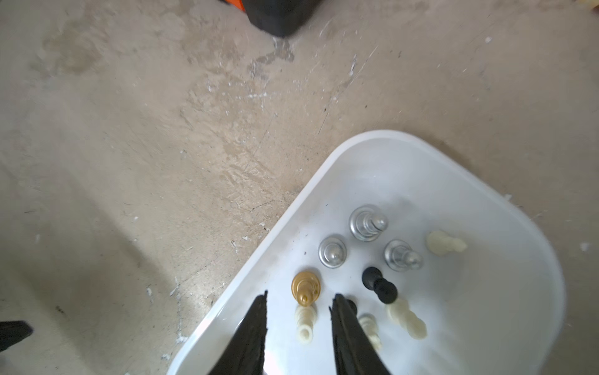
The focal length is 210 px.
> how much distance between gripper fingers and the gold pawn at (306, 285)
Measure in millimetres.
The gap from the gripper tips to the gold pawn at (306, 285) is around 81 millimetres.
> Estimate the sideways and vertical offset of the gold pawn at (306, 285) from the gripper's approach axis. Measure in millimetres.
In the gripper's frame, pointing the fingers straight at the gold pawn at (306, 285) calls for a shift of 6 millimetres right and 57 millimetres down.
